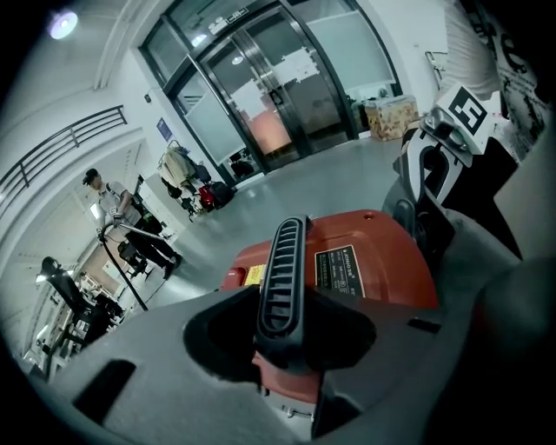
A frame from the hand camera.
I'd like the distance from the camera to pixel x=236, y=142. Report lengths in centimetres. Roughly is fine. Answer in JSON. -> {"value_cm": 223}
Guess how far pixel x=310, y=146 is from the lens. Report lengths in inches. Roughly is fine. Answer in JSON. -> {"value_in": 79}
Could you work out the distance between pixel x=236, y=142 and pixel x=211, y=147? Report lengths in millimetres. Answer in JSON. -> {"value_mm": 622}
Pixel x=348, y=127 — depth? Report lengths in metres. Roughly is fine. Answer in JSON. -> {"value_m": 1.62}
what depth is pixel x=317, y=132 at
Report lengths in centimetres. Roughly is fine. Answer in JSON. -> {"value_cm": 181}
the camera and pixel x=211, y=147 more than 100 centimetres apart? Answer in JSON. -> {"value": true}
